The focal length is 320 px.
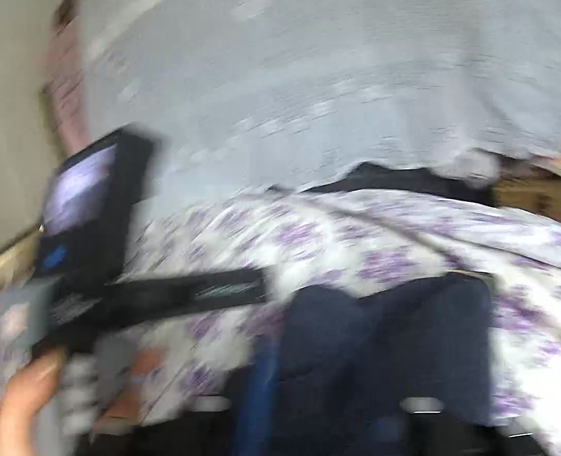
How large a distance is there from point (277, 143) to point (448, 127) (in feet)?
1.169

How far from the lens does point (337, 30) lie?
1.683 ft

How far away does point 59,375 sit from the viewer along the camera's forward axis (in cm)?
9.1

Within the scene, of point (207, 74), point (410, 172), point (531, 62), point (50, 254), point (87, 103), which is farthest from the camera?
point (87, 103)

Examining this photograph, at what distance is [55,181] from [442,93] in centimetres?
54.2

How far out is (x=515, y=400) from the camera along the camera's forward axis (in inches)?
6.18

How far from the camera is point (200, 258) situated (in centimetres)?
50.0

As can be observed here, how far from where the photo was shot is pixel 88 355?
0.106 metres

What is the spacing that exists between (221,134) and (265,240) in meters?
0.376

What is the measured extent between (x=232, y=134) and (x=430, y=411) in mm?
723

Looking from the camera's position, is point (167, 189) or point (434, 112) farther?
point (167, 189)

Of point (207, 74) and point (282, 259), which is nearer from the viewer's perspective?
point (282, 259)

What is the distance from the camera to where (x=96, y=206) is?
12.6 centimetres

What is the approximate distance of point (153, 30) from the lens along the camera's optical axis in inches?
26.83

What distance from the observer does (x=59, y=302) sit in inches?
3.76

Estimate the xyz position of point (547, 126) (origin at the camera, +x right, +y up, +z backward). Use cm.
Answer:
(40.6, 17.7, -35.0)

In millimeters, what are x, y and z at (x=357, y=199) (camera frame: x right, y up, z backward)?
(124, 47, -504)

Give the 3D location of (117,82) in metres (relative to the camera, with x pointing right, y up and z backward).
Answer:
(-0.501, 0.451, -0.804)

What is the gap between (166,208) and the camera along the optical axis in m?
0.865

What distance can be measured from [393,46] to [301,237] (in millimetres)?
376

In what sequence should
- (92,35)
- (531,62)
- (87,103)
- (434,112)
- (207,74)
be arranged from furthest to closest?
1. (87,103)
2. (92,35)
3. (207,74)
4. (434,112)
5. (531,62)

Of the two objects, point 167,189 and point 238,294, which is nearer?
point 238,294

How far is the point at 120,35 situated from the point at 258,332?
92.3cm
